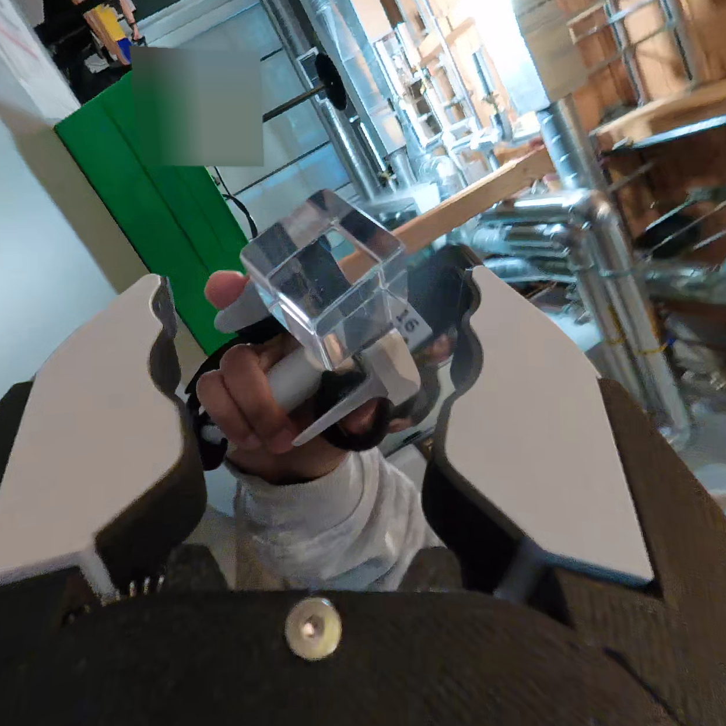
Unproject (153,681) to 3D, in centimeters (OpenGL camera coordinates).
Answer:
(-2.1, -3.1, -4.9)

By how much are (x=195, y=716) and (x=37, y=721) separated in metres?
0.01

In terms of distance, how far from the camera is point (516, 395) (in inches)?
3.48

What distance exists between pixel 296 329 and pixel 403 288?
1.50 inches

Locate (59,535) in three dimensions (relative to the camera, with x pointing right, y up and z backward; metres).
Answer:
(-0.041, -0.022, -0.062)

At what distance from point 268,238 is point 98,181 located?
0.36m

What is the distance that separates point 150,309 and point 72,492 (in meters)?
0.05

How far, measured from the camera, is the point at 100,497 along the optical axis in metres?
0.07

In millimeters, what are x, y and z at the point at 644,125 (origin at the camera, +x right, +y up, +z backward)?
(1571, 1362, -2654)

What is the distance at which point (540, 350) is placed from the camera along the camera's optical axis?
99mm

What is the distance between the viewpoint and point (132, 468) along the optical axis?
0.232ft

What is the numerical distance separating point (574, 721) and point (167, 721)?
3.8 centimetres

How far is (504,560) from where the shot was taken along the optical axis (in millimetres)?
71

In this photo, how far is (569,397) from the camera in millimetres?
89

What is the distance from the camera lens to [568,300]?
4.03 meters

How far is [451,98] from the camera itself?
4.64 meters

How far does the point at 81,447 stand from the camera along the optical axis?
73 millimetres

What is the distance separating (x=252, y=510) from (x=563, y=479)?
261 millimetres
